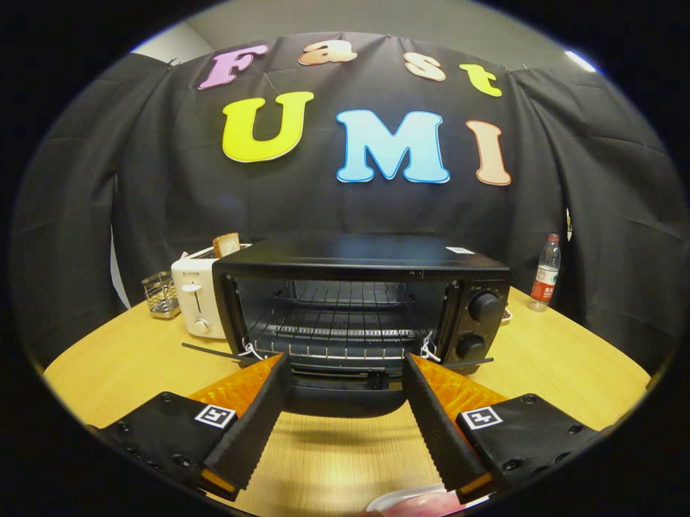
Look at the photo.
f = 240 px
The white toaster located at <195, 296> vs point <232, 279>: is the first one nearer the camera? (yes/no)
no
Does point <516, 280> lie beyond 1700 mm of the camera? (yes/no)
no
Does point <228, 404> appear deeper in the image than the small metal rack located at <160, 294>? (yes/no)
no
